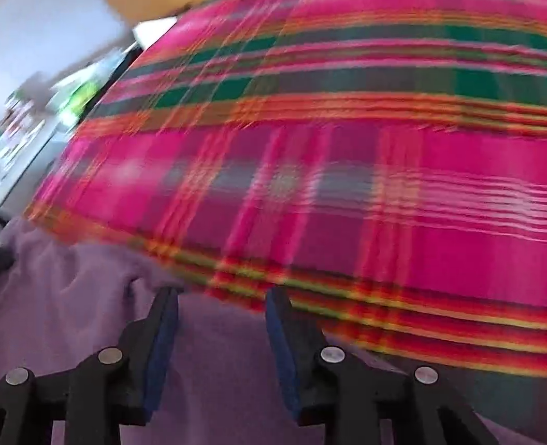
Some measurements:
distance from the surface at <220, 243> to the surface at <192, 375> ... 80 millimetres
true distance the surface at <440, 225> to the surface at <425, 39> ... 170 millimetres
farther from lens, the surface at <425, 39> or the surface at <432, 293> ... the surface at <425, 39>
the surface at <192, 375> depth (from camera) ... 121 millimetres
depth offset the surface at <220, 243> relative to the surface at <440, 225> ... 42 millimetres
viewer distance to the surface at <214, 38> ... 343 millimetres
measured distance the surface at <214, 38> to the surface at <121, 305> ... 334 millimetres
